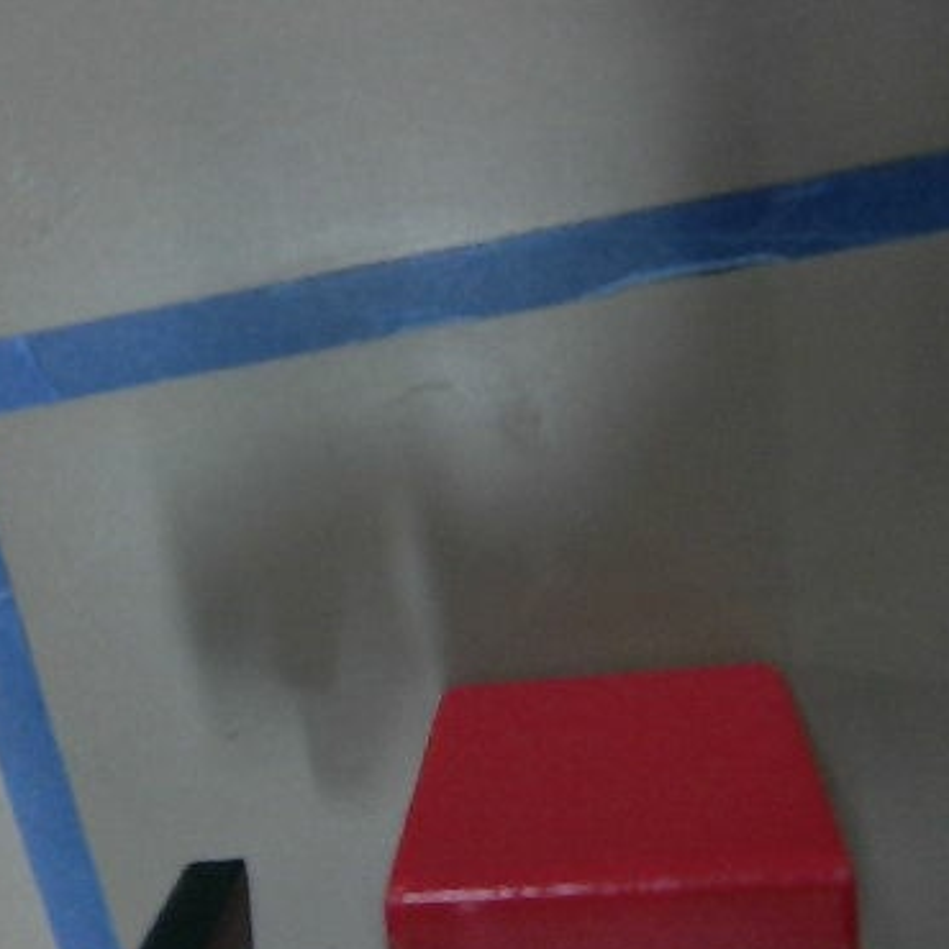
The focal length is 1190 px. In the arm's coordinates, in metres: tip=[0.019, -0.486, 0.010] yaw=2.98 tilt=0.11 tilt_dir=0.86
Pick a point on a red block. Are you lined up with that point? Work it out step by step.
Red block: pixel (621, 878)
Spot straight below the gripper: (604, 880)
Offset right in the image ~ 0.002 m
Offset up in the image ~ 0.020 m
Image right, in the arm's axes = (cos(yaw), sin(yaw)) = (cos(2.98), sin(2.98)) = (-0.987, 0.161)
Image up, in the arm's axes = (-sin(yaw), cos(yaw)) = (-0.161, -0.987)
Move = offset right * image right + offset up * image up = 0.002 * (-0.987, 0.161) + 0.020 * (-0.161, -0.987) = (-0.005, -0.019) m
Target = tip + move = (0.019, -0.486) + (-0.005, -0.019) = (0.014, -0.505) m
Length of the move = sqrt((-0.005)**2 + (-0.019)**2) = 0.01965 m
Lined up (within 0.02 m)? 0.01965 < 0.02, so yes
